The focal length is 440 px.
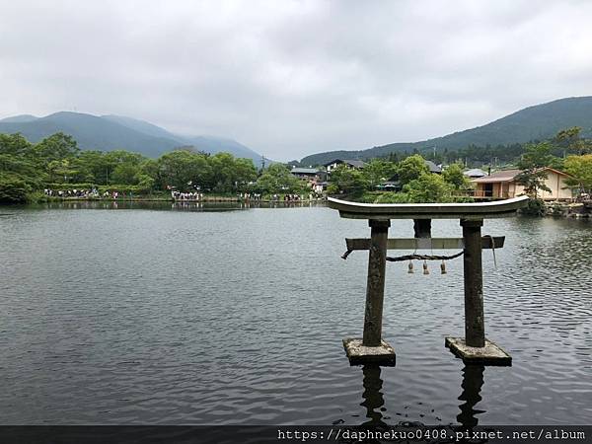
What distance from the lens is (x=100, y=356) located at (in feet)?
30.7

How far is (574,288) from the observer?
15.8 m

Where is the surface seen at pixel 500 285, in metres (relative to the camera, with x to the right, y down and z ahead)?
(7.55, 2.35, 16.27)

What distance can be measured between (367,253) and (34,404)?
18897 mm

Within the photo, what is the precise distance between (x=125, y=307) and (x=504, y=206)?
415 inches

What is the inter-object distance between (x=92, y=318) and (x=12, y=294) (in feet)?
14.3

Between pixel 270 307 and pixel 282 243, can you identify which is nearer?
pixel 270 307

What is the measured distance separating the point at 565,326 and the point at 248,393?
876 centimetres

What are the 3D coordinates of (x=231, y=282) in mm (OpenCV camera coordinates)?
(-2439, 2290, 16641)

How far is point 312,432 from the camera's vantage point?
6.52m

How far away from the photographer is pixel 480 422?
682cm

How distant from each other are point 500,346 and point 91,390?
8.56m

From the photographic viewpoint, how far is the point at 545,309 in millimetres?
13141

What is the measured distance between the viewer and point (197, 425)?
6707 millimetres

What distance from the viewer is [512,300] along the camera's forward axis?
46.4ft

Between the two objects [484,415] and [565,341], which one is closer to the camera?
[484,415]

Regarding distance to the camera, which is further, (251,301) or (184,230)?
(184,230)

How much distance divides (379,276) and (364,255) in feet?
48.4

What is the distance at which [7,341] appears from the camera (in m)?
10.1

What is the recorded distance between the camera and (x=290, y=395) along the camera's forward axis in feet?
25.2

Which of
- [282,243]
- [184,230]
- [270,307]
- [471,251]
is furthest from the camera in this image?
[184,230]

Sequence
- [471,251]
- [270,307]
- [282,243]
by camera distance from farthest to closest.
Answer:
[282,243] → [270,307] → [471,251]

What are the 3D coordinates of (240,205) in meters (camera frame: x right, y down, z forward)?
(-9.95, -2.90, 78.69)
